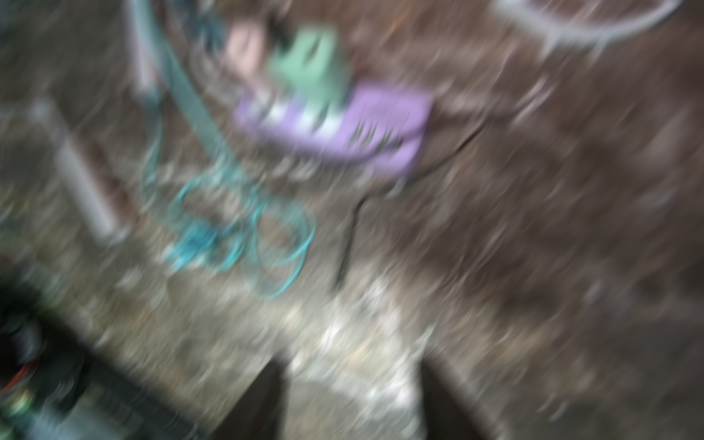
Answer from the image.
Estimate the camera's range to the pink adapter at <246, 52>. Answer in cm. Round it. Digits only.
16
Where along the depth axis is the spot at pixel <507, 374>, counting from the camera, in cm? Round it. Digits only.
18
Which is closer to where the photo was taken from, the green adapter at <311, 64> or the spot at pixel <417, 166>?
green adapter at <311, 64>
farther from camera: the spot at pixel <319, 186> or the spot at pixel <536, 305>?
spot at pixel <319, 186>
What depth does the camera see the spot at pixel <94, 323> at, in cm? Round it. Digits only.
28
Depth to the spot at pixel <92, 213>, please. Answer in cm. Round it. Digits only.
27
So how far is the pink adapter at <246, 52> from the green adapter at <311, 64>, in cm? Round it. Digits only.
5
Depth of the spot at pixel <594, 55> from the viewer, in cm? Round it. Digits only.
18
